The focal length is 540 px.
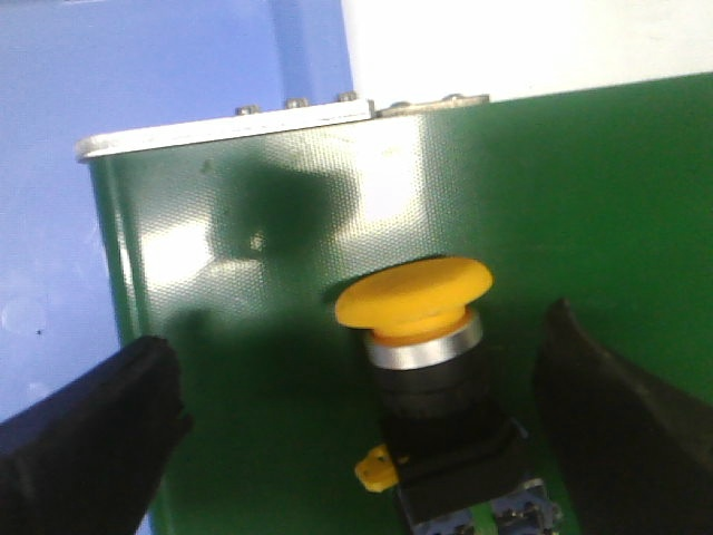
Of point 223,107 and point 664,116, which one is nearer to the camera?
point 664,116

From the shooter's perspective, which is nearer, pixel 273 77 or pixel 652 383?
pixel 652 383

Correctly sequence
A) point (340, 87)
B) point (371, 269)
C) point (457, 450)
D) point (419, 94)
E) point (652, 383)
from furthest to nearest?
point (419, 94) > point (340, 87) > point (371, 269) > point (457, 450) > point (652, 383)

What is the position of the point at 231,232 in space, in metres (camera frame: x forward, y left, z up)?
(0.149, 0.034, 0.003)

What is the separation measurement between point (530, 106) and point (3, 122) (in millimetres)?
187

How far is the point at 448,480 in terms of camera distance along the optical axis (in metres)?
0.129

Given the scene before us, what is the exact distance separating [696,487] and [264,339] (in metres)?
0.108

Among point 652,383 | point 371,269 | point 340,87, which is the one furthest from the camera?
point 340,87

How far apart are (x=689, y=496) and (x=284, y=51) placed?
19.1cm

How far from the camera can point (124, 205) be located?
5.75 inches

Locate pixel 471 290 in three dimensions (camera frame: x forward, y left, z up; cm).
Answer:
(13.8, -2.9, -1.2)

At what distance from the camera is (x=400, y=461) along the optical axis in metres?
0.134

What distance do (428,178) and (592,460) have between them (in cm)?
8.5

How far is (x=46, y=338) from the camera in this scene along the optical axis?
8.14 inches

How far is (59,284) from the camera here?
0.679 feet

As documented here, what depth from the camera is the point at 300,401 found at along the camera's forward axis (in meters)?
0.153

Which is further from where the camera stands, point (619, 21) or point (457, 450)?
point (619, 21)

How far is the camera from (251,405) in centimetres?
15.2

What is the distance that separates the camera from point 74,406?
0.076m

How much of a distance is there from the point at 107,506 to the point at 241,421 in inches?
2.77

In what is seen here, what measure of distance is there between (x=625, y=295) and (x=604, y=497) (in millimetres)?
87

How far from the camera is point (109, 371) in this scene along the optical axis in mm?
88

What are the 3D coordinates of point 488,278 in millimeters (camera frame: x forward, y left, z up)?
(145, -35, -9)
